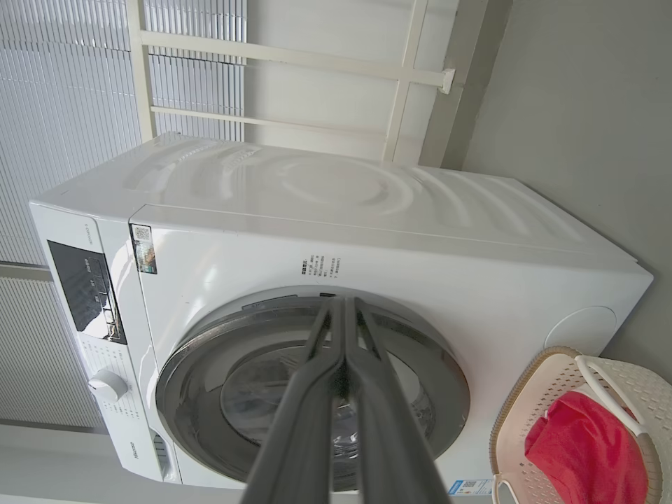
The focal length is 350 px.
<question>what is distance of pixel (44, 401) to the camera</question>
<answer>2020 millimetres</answer>
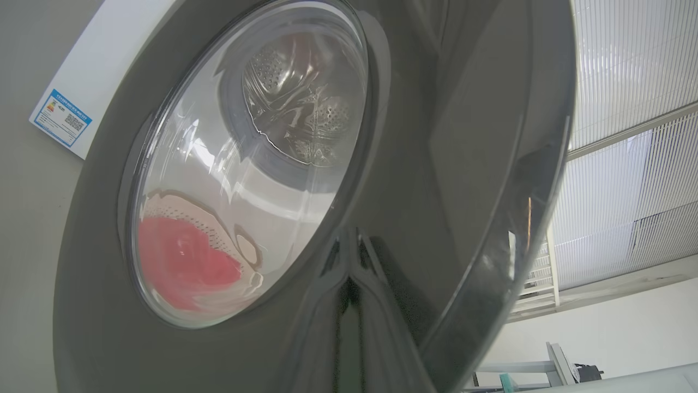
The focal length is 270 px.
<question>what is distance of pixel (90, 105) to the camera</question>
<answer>493 millimetres</answer>
